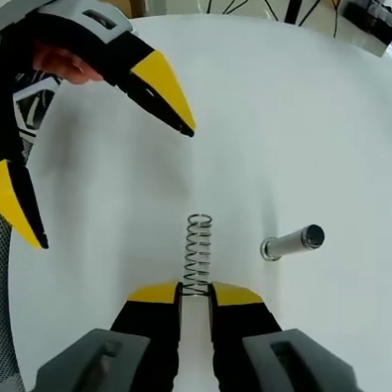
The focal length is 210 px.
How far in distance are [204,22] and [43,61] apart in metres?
0.286

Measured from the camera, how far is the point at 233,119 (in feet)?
0.612

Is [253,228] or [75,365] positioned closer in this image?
[75,365]

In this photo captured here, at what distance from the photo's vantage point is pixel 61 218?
0.472 feet

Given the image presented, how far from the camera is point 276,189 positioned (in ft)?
0.526

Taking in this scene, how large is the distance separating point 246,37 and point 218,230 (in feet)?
0.984

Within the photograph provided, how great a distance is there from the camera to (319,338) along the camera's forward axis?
11.3cm

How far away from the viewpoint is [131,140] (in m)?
0.174

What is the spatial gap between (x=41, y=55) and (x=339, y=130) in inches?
11.70

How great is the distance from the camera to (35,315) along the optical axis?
110 millimetres

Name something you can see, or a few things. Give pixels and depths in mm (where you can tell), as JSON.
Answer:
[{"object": "spring", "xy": [198, 245]}, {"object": "pin", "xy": [289, 241], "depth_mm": 101}]

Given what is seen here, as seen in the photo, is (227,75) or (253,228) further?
(227,75)

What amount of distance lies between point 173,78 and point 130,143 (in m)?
0.087

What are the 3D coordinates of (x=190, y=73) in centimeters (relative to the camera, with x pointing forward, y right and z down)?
(21.3, -0.5, -14.0)

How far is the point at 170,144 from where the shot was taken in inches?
6.81

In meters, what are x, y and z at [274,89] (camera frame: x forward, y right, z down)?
(0.208, 0.091, -0.122)

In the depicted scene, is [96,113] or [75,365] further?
[96,113]

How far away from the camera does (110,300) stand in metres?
0.123
